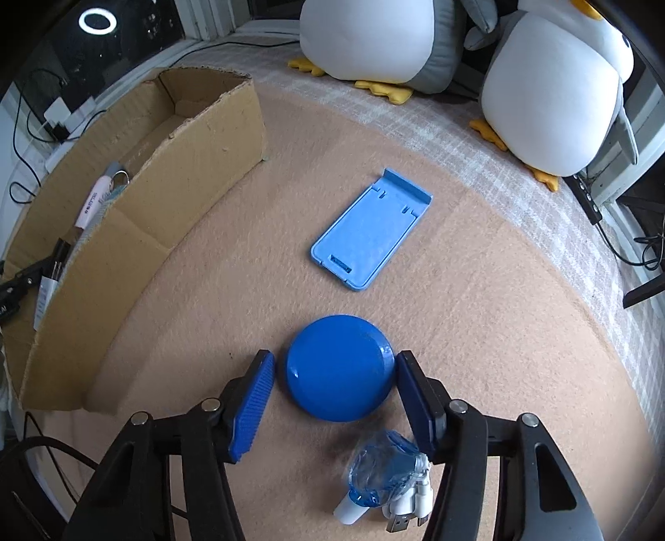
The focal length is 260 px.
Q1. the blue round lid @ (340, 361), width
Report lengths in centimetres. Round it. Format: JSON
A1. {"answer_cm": 5}

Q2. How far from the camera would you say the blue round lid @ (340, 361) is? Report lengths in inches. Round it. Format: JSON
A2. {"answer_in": 4}

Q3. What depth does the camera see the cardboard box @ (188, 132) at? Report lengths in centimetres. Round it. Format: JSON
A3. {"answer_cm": 9}

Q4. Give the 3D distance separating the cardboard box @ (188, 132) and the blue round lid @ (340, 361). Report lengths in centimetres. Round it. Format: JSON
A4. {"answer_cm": 13}

